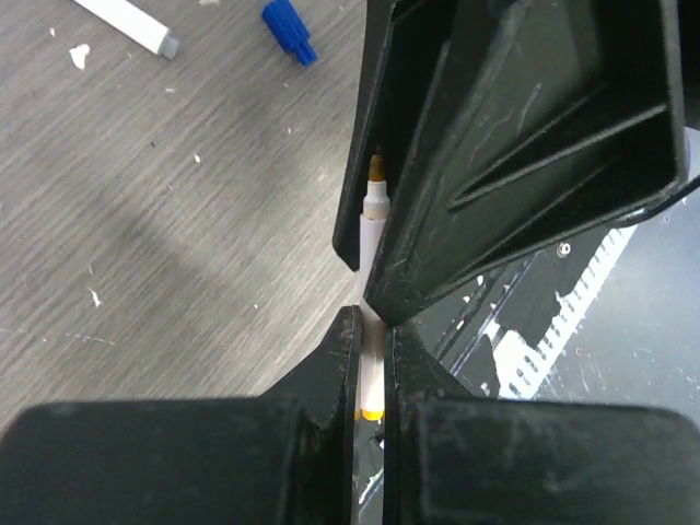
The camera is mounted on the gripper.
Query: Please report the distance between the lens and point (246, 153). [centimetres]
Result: 24.0 cm
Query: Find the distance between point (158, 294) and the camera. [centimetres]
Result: 22.5 cm
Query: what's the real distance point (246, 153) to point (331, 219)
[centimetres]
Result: 5.6 cm
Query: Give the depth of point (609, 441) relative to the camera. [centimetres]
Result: 3.1 cm
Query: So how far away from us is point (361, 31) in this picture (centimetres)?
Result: 26.4 cm
